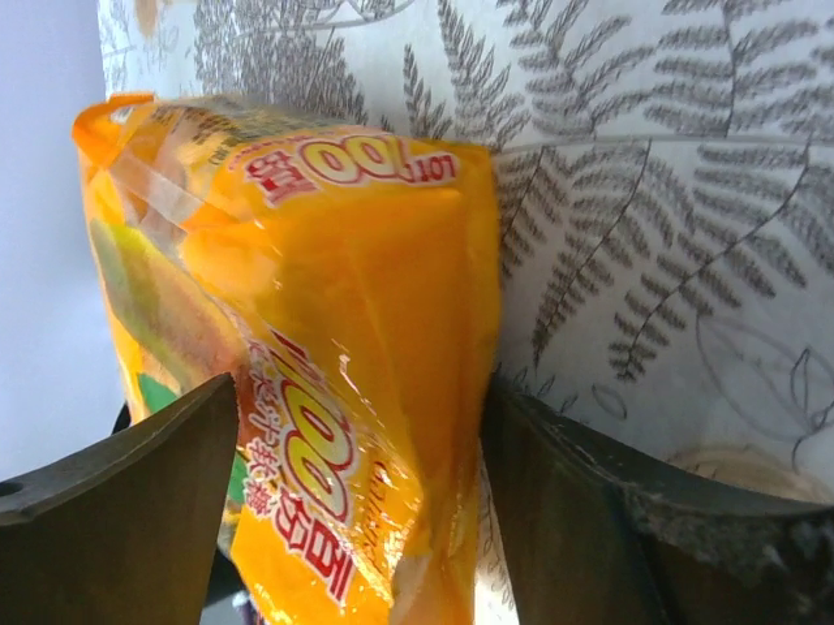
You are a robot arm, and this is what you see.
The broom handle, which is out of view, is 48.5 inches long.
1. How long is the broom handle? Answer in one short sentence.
The broom handle is 48.5 inches long.
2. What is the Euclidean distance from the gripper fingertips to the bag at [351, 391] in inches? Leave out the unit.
1.4
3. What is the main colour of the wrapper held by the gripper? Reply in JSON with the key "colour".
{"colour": "orange"}
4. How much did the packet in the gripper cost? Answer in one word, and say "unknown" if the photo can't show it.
Unknown
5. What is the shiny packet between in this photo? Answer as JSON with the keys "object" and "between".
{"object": "shiny packet", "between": "two dark gripper fingers"}
